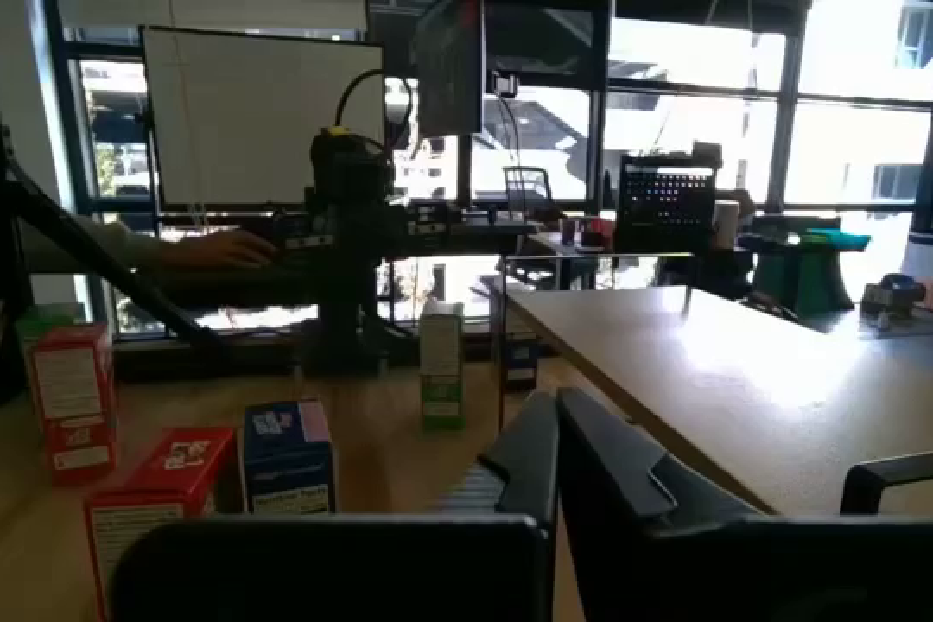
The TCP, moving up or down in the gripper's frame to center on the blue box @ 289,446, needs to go 10.9 cm down.
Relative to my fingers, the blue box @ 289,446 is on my left.
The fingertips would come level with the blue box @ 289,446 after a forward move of 14.7 cm.
